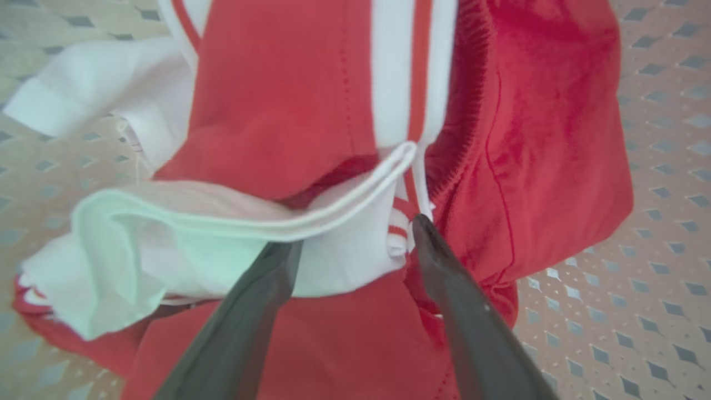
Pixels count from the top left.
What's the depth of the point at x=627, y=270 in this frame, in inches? About 4.5 inches
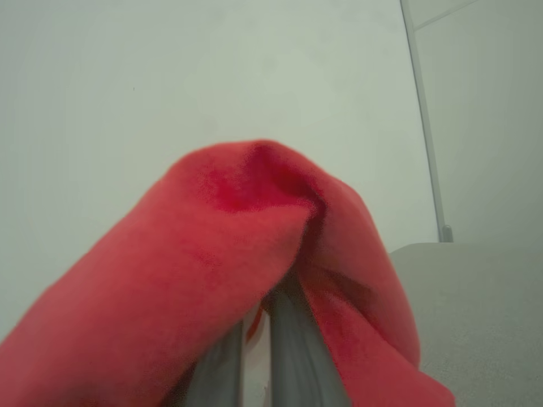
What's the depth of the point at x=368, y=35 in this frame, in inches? About 31.5 inches
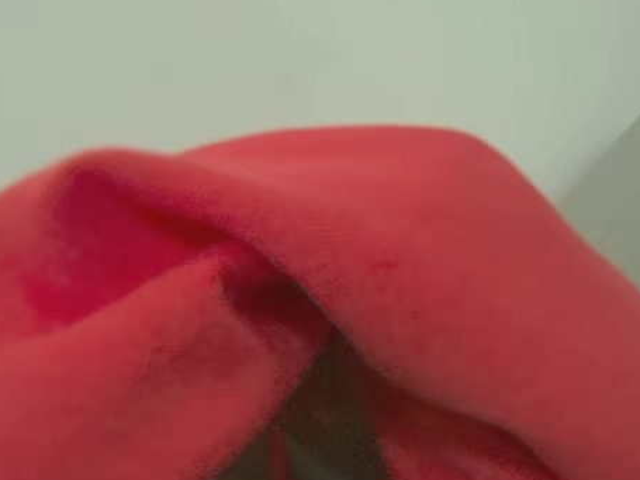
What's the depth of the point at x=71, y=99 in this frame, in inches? About 15.2 inches
